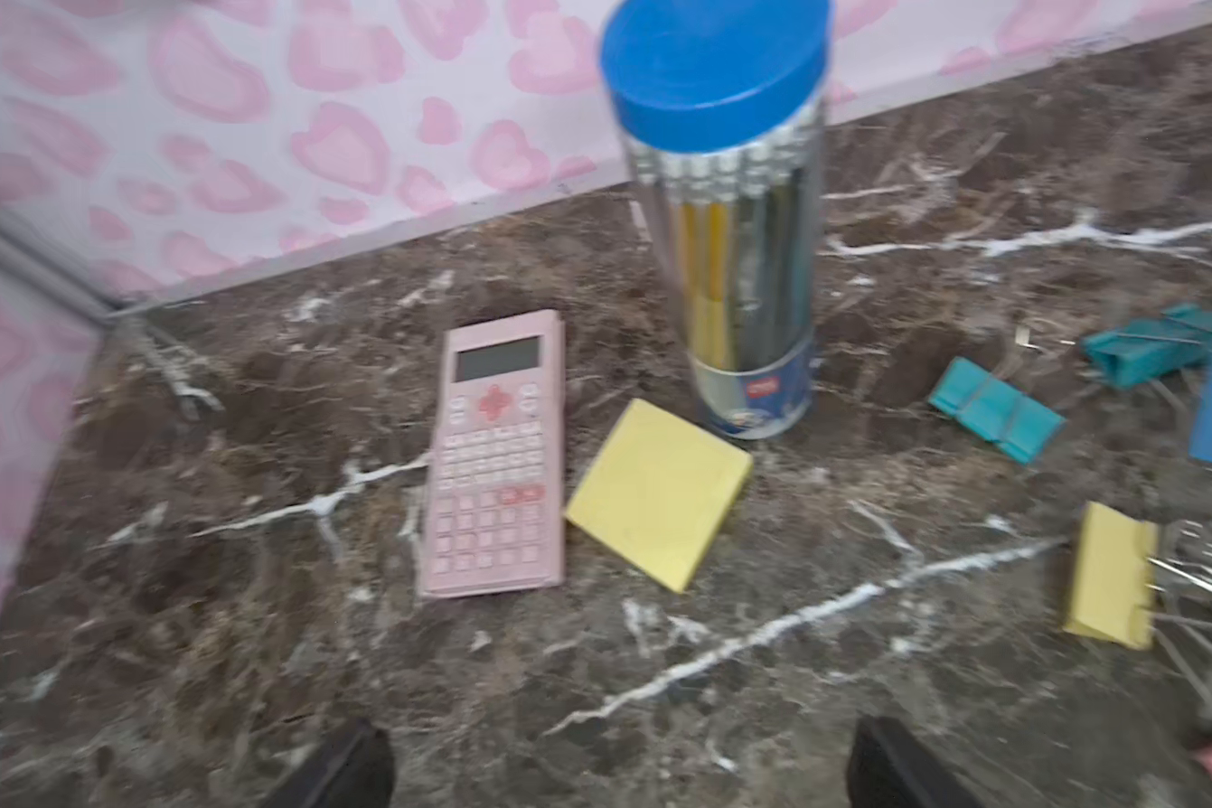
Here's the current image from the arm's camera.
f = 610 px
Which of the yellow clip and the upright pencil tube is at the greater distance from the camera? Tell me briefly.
The yellow clip, by depth.
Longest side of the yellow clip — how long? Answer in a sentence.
I make the yellow clip about 5.2 centimetres.
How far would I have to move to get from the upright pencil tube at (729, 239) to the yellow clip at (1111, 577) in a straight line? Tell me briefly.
Around 21.1 centimetres, point to point.
